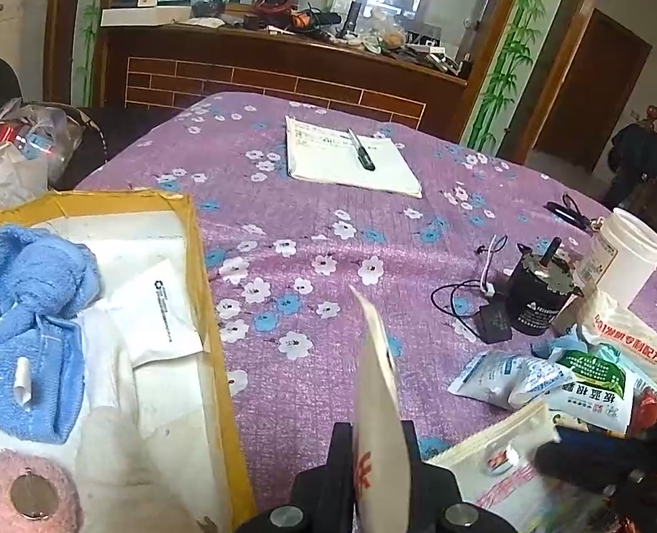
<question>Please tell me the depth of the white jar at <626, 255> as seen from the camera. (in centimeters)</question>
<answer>Looking through the camera, the white jar at <626, 255> is about 38.1 cm away.</answer>
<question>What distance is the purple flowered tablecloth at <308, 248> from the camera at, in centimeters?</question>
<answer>In this image, the depth of the purple flowered tablecloth at <308, 248> is roughly 33.2 cm.</answer>
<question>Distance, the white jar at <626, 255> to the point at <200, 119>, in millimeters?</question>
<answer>Taking depth into account, the white jar at <626, 255> and the point at <200, 119> are 589 mm apart.</answer>
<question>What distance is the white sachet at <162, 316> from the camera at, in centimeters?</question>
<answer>The white sachet at <162, 316> has a depth from the camera of 24.0 cm.</answer>
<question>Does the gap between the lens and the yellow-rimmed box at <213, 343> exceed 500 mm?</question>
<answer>Nope</answer>
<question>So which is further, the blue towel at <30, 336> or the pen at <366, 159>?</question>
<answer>Between the blue towel at <30, 336> and the pen at <366, 159>, the object deeper in the scene is the pen.</answer>
